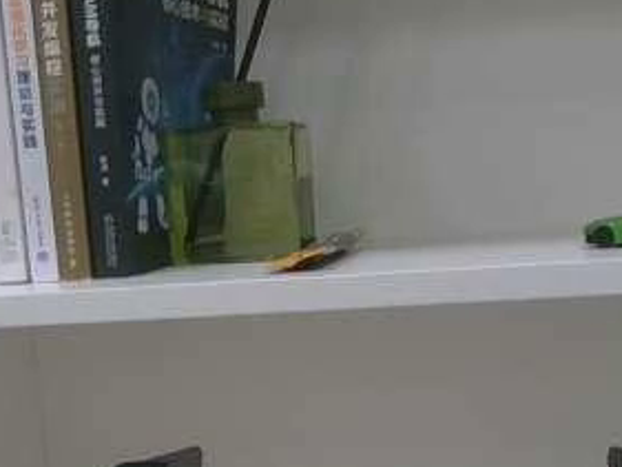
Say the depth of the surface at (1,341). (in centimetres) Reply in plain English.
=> The range from the camera to the surface at (1,341) is 68 centimeters.
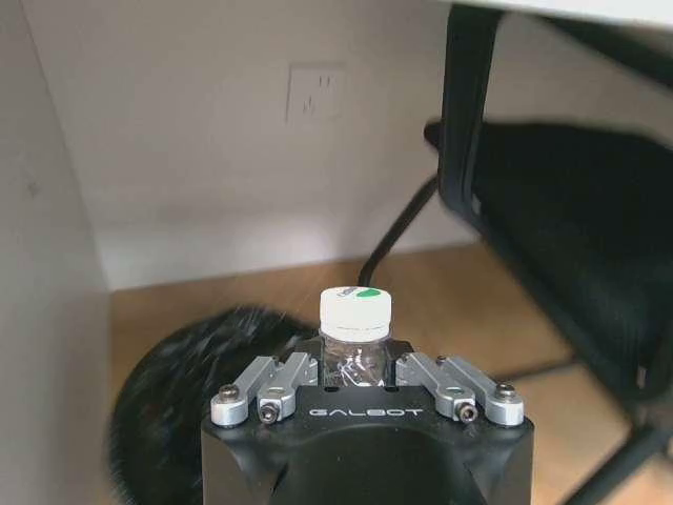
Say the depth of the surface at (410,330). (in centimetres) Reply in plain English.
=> The range from the camera to the surface at (410,330) is 86 centimeters.
